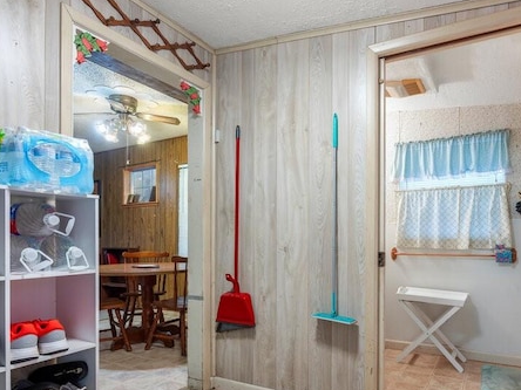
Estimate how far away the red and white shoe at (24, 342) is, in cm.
126.1
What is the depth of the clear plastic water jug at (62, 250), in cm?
147.1
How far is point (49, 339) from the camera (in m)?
1.338
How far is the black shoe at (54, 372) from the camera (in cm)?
143.8
